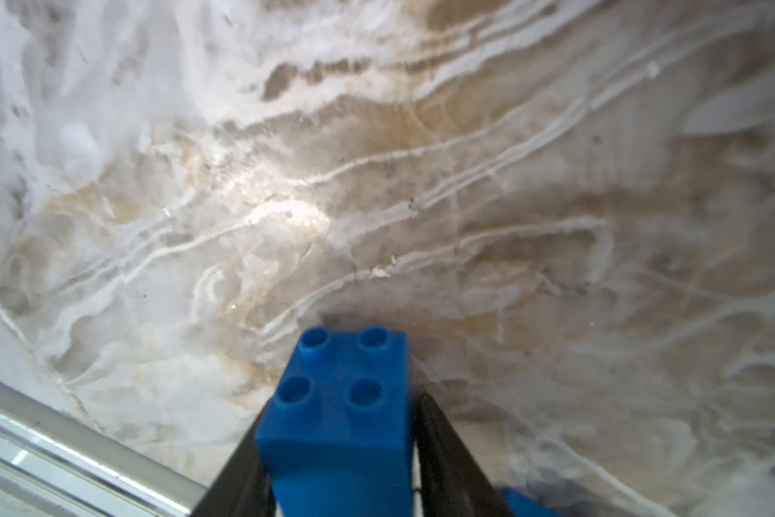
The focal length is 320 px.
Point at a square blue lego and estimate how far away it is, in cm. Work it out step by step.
Pixel: (334, 439)
Edge pixels: (259, 422), (410, 421)
Size in the image = √((410 − 259)² + (422 − 421)²) = 151 px
Real size ≈ 3.3 cm
Depth = focal length × real size / size in the image = 320 × 3.3 / 151 = 7.0 cm
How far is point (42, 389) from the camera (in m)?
0.134
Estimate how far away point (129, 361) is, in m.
0.116
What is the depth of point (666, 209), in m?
0.065
